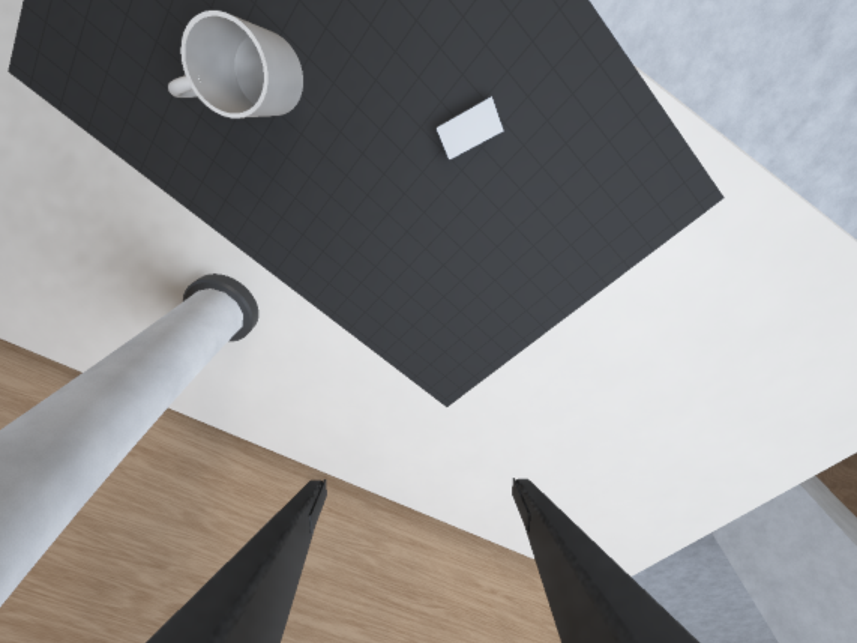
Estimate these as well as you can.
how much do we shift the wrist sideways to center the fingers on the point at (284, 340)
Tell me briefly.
From here, 7.3in left.
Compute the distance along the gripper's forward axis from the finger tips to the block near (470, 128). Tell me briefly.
10.4in along the approach axis.
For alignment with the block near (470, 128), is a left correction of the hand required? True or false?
False.
